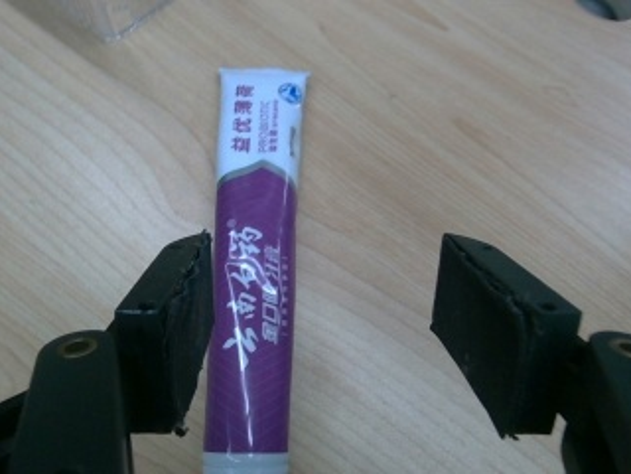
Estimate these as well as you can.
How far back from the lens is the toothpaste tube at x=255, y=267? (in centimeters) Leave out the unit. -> 16.2
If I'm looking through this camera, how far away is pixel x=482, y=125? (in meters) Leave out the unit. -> 0.233
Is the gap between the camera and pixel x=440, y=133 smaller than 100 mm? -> no
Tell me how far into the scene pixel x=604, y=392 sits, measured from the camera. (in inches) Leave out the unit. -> 2.4
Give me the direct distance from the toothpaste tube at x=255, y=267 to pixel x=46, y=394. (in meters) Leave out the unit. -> 0.107
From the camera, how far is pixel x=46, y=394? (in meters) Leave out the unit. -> 0.056
